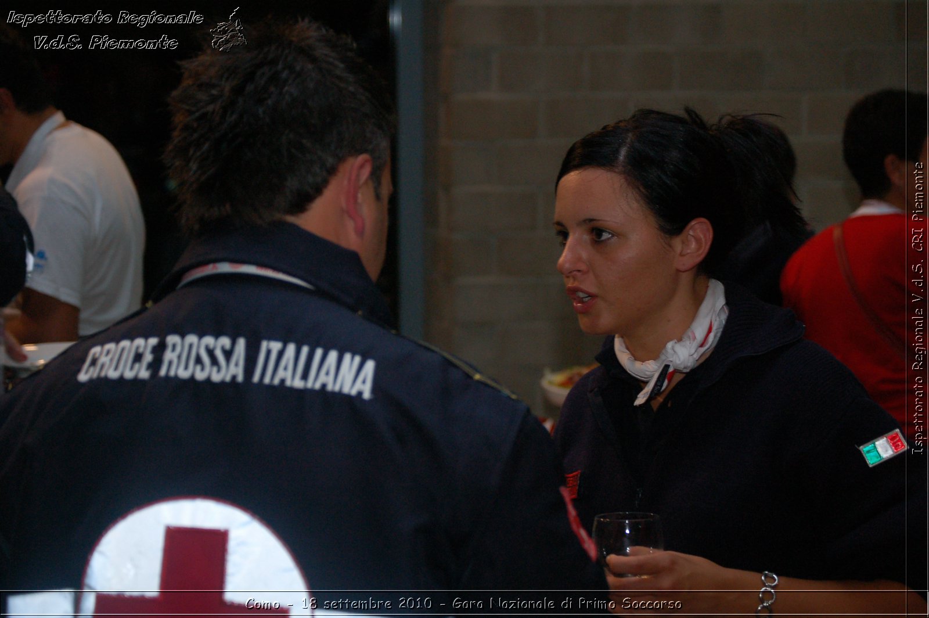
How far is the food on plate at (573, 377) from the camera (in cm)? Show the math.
Edge pixels: (546, 376), (595, 365)
True span: about 8.0 cm
Span in pixels = sqrt((595 - 546)^2 + (376 - 365)^2) = 50 px
Focal length: about 4360 px
Distance from the camera = focal length * true span / span in pixels = 4360 * 8.0 / 50 = 697.6 cm
